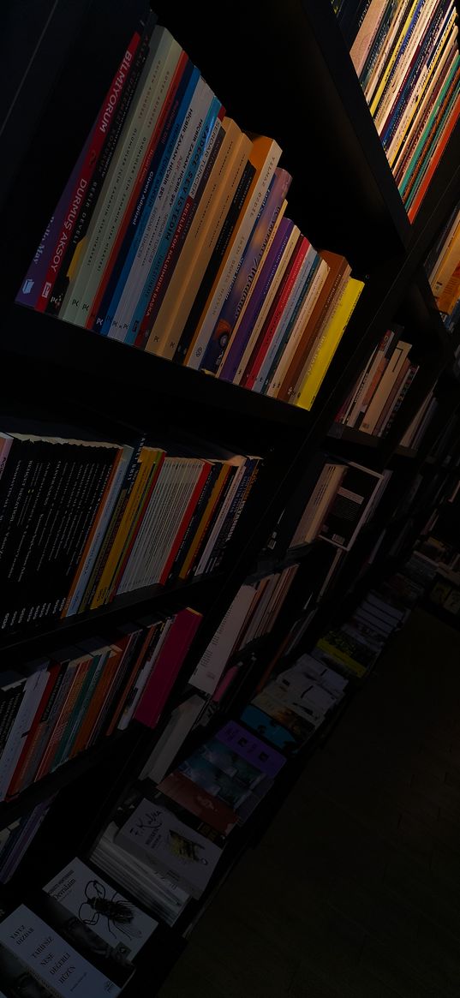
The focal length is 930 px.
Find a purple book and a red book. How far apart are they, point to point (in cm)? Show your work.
Purple book: pixel (50, 236), depth ≈ 62.9 cm
Red book: pixel (134, 195), depth ≈ 69.1 cm
Difference in the image plane ≈ 7.0 cm
Depth difference = 69.1 - 62.9 = 6.2 cm
Distance = √(difference in the image plane² + depth difference²) = √(7.0² + 6.2²) = 9.4 cm
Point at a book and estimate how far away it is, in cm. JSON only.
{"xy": [125, 174], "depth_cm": 67.4}
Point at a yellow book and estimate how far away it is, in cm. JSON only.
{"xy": [128, 520], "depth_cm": 91.4}
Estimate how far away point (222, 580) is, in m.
1.234
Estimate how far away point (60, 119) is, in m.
0.552
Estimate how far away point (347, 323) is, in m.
1.204
